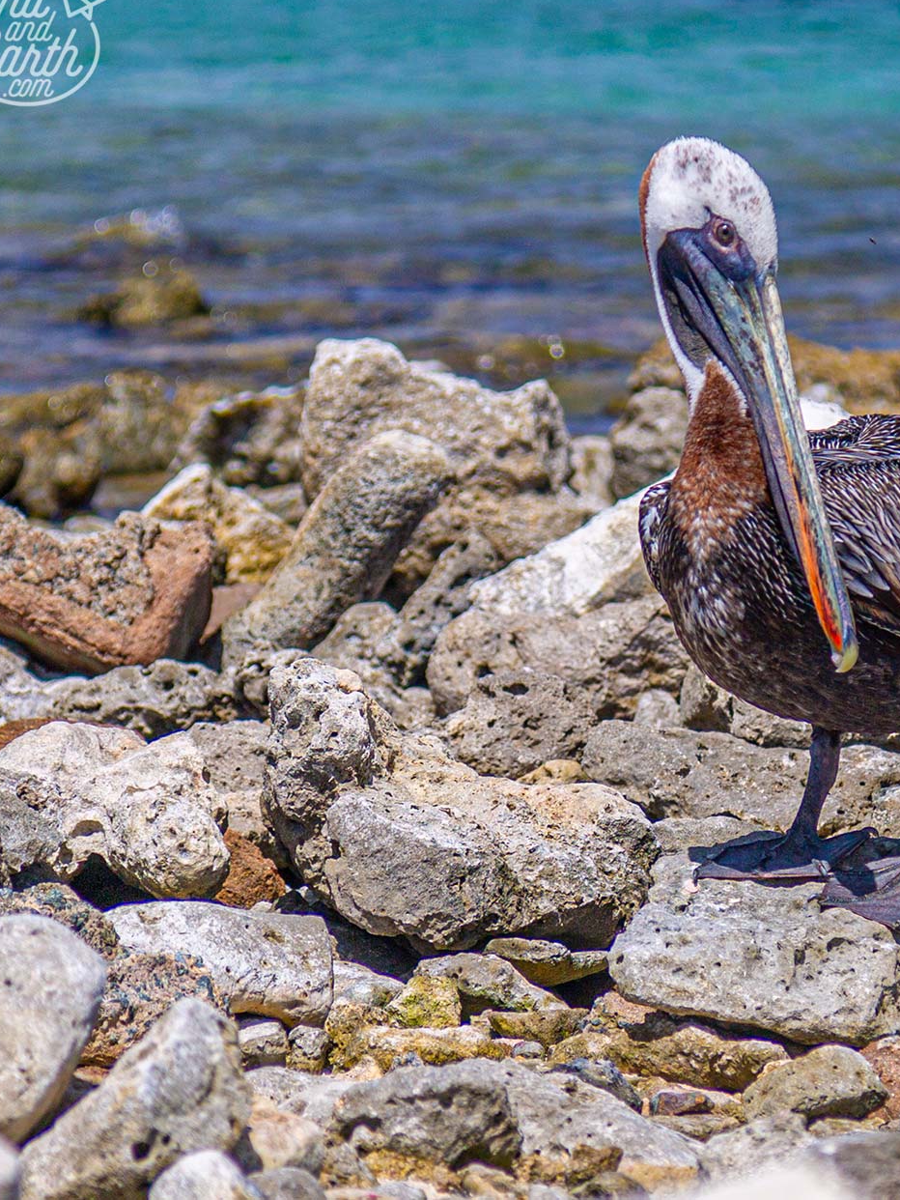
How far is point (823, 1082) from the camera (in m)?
7.254
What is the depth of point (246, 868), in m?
8.883
